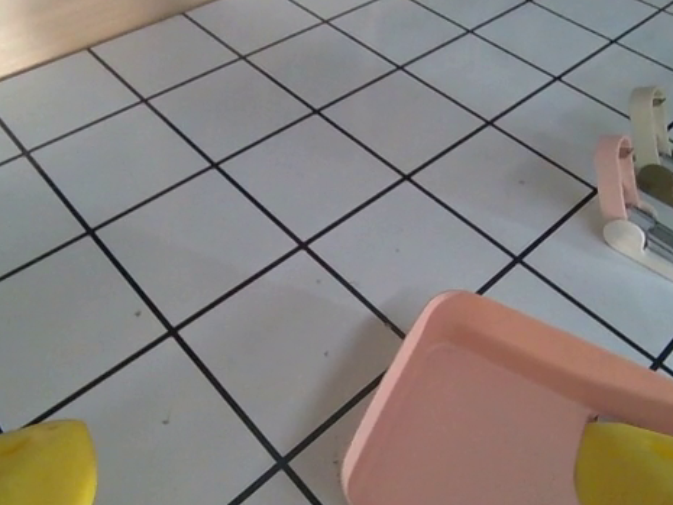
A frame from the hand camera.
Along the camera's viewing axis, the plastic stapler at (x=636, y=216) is 15.0 in out.
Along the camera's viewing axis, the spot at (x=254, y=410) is 12.0 in out.
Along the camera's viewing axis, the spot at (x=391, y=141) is 17.6 in out.
